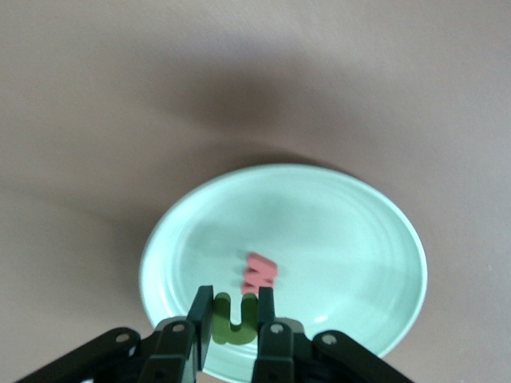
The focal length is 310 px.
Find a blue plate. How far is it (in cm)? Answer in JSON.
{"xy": [346, 250], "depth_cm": 22.6}
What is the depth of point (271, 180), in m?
0.197
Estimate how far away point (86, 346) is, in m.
0.105
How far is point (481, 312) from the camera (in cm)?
25.4
